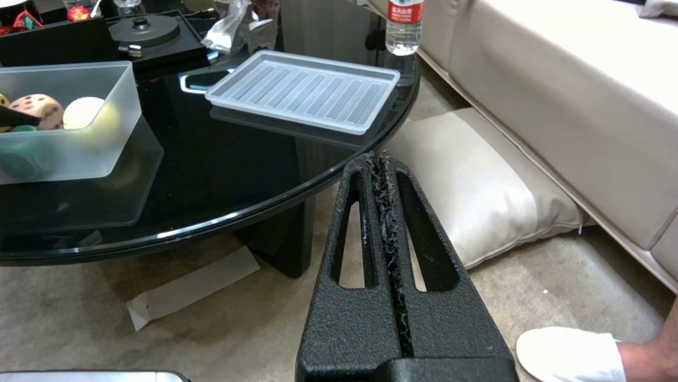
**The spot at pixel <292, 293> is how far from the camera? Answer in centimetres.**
84

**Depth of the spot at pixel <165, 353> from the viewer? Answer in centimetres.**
75

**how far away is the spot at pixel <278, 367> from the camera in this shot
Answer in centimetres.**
73

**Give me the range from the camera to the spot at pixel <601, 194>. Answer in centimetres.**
79

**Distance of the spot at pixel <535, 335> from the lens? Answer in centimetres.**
75

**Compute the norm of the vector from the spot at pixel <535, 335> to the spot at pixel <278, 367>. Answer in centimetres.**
48

